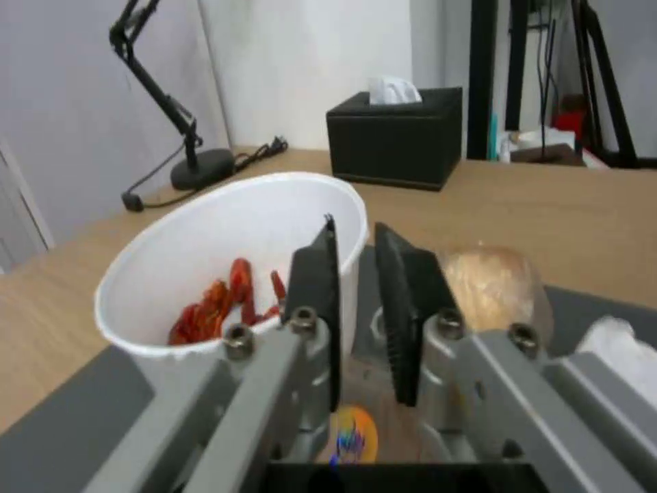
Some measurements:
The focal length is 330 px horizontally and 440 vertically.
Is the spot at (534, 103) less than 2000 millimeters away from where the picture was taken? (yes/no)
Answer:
Yes.
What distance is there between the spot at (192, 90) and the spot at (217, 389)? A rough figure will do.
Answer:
Approx. 1004 millimeters.
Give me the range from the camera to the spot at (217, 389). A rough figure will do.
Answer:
Approx. 73 millimeters.
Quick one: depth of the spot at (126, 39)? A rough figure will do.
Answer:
Approx. 736 millimeters.
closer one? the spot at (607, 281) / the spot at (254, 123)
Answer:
The spot at (607, 281).
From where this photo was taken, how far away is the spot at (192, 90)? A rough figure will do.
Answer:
Approx. 944 millimeters.
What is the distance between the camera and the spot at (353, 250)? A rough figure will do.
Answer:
Approx. 255 millimeters.
